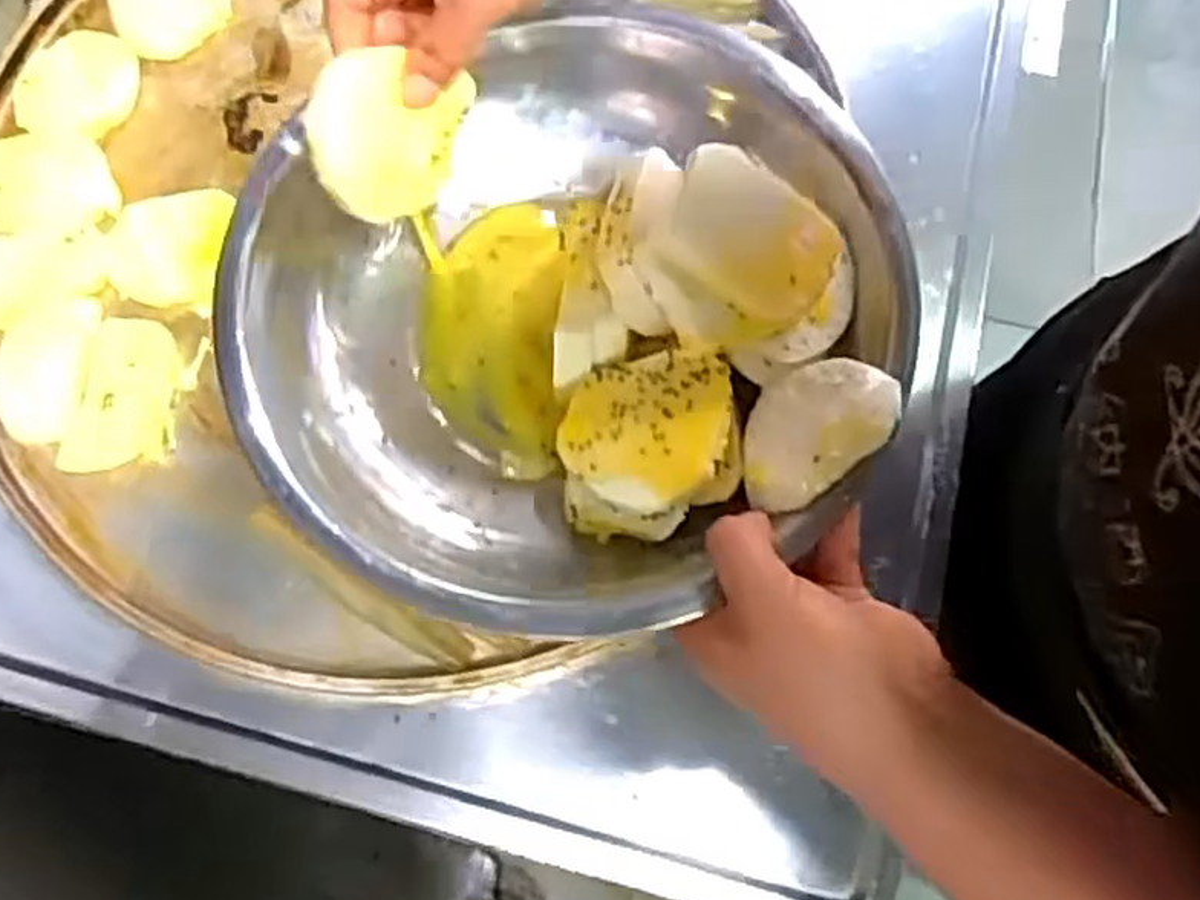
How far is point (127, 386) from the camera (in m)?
0.56
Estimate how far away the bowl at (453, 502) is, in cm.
44.8
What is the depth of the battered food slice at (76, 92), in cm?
64.3
